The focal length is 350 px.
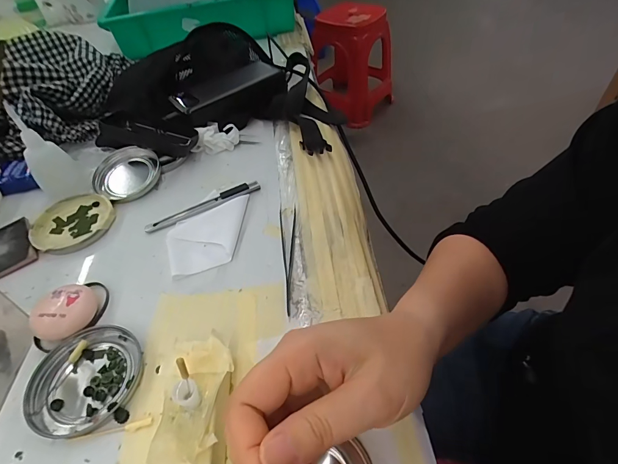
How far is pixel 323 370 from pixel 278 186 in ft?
0.859

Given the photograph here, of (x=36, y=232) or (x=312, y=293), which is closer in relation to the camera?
(x=312, y=293)

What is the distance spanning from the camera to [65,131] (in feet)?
1.515

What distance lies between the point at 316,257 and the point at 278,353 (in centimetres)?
15.6

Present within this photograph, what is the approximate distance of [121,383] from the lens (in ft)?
0.864

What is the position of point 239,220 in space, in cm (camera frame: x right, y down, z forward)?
(-7.1, -1.1, 36.5)

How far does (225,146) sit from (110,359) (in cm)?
27.4

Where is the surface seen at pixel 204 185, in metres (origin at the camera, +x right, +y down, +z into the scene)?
(-0.122, -0.054, 0.415)

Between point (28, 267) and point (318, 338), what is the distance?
32.2cm

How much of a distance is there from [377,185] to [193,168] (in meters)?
1.018

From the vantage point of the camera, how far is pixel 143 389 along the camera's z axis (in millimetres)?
260

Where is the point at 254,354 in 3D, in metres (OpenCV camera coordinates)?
(-0.042, 0.094, 0.272)

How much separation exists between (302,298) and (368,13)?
1.788 meters

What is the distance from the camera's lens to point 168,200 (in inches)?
15.82

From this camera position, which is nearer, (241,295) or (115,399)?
(115,399)

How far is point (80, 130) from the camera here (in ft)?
1.553

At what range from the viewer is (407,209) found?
4.807 ft

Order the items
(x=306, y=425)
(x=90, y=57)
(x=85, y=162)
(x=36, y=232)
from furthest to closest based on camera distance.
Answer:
(x=90, y=57), (x=85, y=162), (x=36, y=232), (x=306, y=425)

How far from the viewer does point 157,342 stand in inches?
11.18

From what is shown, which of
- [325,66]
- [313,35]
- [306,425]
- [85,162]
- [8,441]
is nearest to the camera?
[306,425]

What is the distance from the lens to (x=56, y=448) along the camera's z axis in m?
0.237

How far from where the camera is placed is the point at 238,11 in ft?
2.157

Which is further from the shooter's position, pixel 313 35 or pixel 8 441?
pixel 313 35
